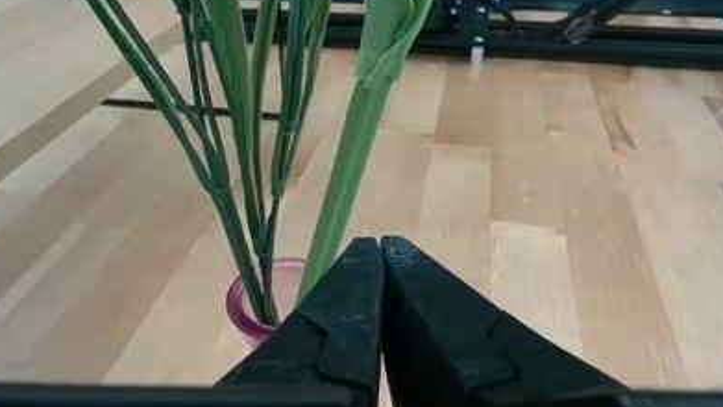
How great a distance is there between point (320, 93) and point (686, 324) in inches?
14.66

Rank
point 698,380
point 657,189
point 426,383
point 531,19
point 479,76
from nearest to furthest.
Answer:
point 426,383 < point 698,380 < point 657,189 < point 479,76 < point 531,19

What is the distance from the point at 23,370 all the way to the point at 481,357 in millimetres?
315

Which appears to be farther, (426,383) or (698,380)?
(698,380)

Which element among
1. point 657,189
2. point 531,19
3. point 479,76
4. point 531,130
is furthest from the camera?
point 531,19

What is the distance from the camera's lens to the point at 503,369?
0.209ft

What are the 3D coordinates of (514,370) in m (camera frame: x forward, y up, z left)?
(0.063, -0.017, -0.015)

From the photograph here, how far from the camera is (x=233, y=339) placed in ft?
1.08

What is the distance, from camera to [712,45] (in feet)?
2.12

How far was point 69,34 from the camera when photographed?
12.08 inches

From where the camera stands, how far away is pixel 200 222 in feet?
1.36

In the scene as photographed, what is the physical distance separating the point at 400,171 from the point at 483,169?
0.07m

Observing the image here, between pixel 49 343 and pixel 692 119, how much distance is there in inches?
21.17

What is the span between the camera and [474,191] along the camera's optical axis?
0.45 meters

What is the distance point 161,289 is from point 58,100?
15.4 cm

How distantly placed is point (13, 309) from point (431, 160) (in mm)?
316

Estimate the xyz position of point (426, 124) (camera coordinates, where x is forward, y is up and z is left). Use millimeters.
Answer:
(539, 71, -56)

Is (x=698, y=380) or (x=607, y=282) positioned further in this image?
(x=607, y=282)

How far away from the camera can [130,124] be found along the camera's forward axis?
0.54m

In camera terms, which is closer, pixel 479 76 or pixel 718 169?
pixel 718 169

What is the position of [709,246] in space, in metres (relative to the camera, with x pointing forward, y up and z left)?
(0.403, -0.027, -0.220)

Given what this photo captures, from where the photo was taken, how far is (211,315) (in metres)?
0.34

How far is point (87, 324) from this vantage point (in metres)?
0.33
